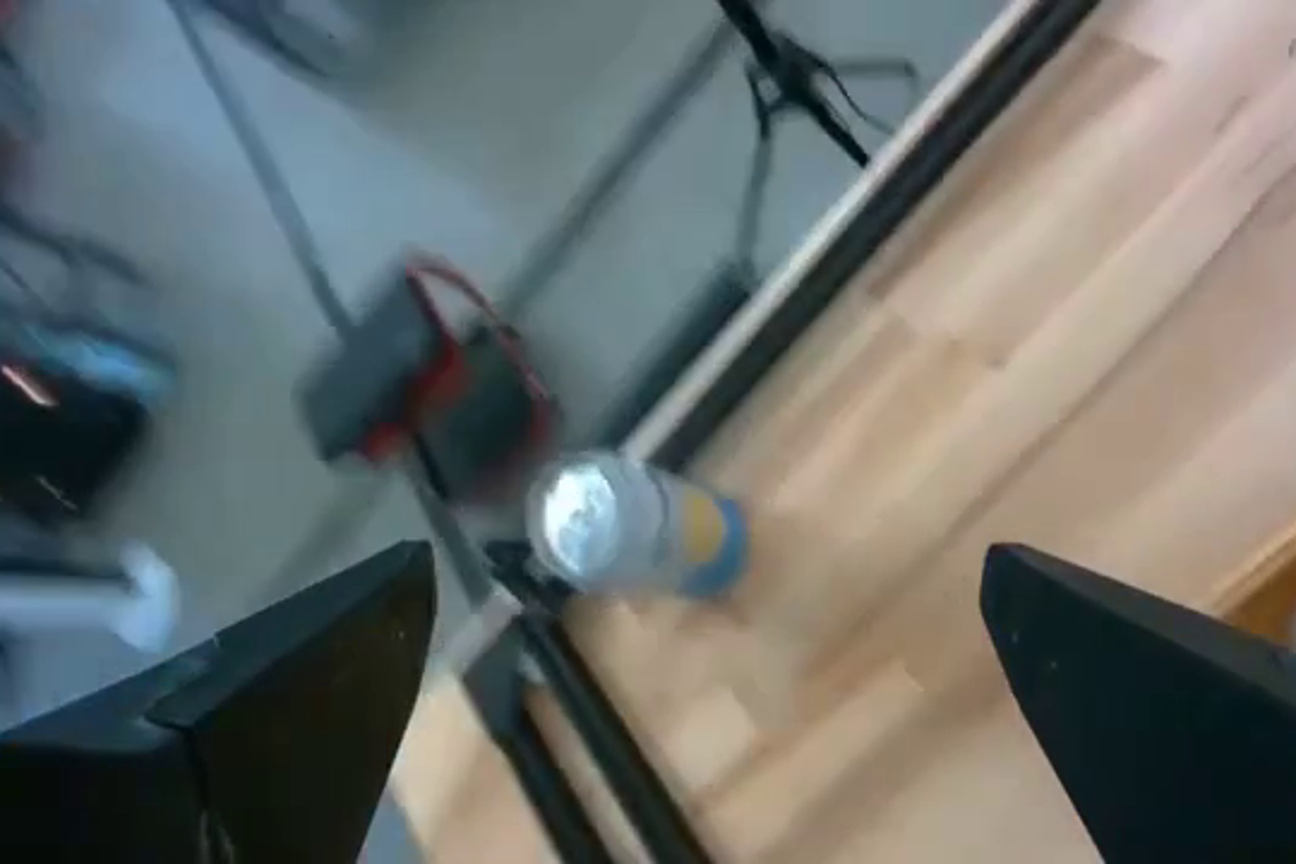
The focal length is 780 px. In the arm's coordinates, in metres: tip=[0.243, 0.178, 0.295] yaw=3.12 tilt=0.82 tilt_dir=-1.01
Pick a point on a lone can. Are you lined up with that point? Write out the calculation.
Lone can: pixel (634, 529)
Where the gripper would land if lowered vertically: (1008, 650)
Error right in the image ≈ -0.134 m
Error up in the image ≈ 0.053 m
Image right, in the arm's axes = (cos(yaw), sin(yaw)) = (cos(3.12), sin(3.12)) = (-1.000, 0.022)
Image up, in the arm's axes = (-sin(yaw), cos(yaw)) = (-0.022, -1.000)
Move = error right · image right + error up · image up = -0.134 · (-1.000, 0.022) + 0.053 · (-0.022, -1.000) = (0.133, -0.056) m
New position = tip + move = (0.243, 0.178) + (0.133, -0.056) = (0.376, 0.122) m
Length of the move = √(0.133² + (-0.056)²) = 0.144 m
Lined up (within 0.02 m)? 0.144 ≥ 0.02, so no
